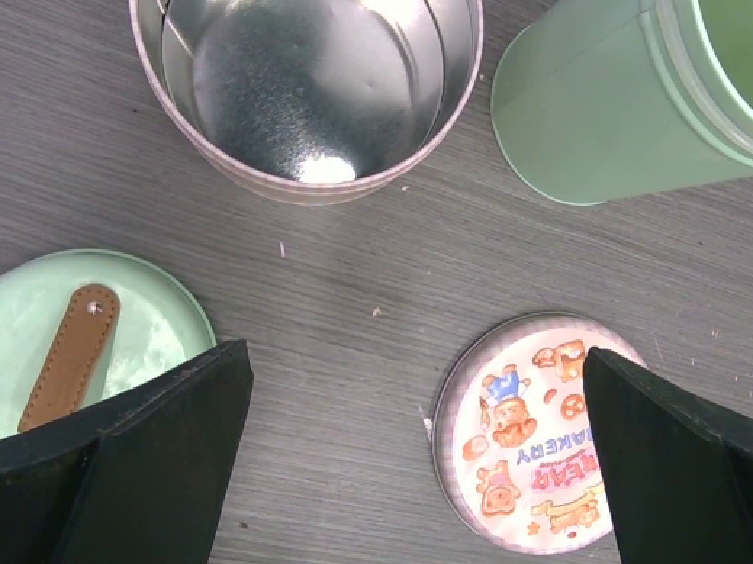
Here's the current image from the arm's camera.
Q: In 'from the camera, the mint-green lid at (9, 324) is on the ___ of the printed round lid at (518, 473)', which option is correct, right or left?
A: left
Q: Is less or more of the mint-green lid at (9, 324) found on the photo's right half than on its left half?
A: less
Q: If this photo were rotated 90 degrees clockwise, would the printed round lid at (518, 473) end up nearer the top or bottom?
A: bottom
